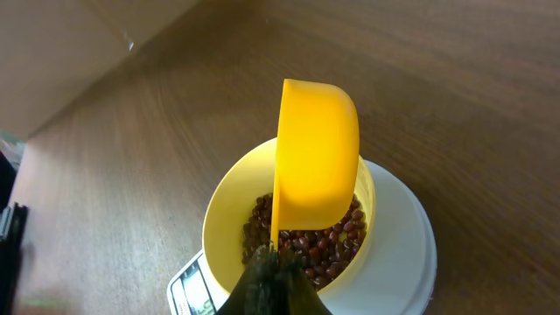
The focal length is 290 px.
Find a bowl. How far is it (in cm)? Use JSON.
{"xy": [248, 182], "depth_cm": 22.8}
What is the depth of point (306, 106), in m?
0.100
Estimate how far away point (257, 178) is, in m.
0.230
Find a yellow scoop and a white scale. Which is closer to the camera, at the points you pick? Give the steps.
Yellow scoop: pixel (318, 150), depth ≈ 9.5 cm
White scale: pixel (389, 289), depth ≈ 17.0 cm
Comparison: 9.5 < 17.0
Closer to the camera: yellow scoop
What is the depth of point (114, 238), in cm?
36.9
